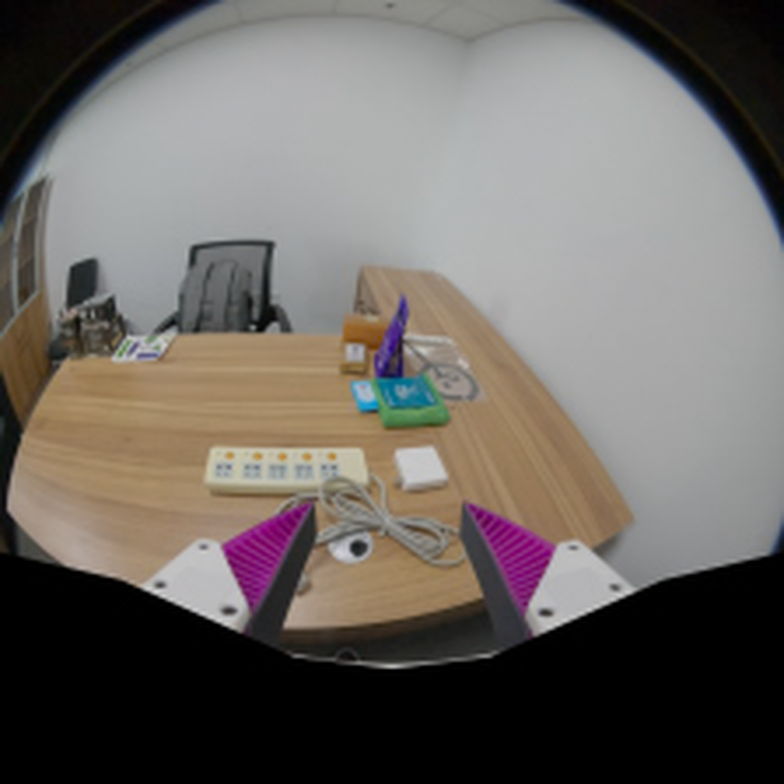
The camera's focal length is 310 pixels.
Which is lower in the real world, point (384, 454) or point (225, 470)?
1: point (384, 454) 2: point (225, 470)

1

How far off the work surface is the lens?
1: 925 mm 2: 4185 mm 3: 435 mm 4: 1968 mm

3

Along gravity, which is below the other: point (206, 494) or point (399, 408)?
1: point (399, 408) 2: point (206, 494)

2

